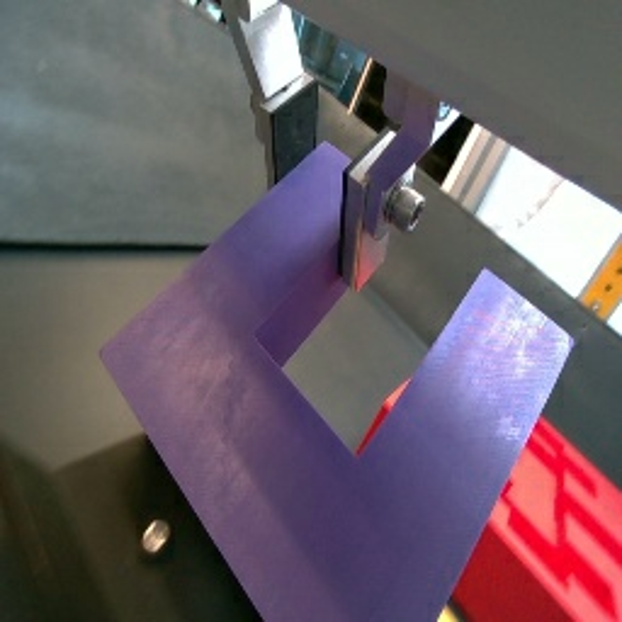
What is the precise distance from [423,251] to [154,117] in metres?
0.375

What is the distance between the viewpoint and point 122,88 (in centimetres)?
33.8

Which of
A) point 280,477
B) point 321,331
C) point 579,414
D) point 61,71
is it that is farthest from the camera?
point 579,414

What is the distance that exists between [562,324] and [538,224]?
0.137 m

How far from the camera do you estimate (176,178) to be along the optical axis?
1.225 ft

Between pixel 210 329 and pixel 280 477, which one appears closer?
pixel 280 477

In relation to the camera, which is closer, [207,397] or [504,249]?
[207,397]

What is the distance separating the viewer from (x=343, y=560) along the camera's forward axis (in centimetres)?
12.8

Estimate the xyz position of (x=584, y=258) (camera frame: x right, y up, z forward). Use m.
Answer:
(0.389, 0.054, 0.521)

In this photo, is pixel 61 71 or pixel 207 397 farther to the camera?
pixel 61 71

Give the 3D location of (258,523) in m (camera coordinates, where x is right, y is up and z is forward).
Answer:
(-0.016, -0.056, 0.133)

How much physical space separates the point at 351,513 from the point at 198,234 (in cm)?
30.5

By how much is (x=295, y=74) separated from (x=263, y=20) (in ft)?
0.083

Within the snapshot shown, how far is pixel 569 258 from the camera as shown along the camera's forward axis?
0.531 meters

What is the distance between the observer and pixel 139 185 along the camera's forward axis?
0.340 m

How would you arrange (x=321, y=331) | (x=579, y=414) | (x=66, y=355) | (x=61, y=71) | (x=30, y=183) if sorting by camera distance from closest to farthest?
(x=66, y=355)
(x=30, y=183)
(x=61, y=71)
(x=321, y=331)
(x=579, y=414)

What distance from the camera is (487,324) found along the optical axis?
16.3 cm

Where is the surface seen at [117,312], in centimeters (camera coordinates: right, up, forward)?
(-13.6, -0.1, 27.4)

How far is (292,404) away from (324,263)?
58 millimetres

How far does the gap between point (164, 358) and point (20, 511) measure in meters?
0.081

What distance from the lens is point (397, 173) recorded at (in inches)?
6.23

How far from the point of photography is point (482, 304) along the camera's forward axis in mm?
169

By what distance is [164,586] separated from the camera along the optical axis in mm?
165
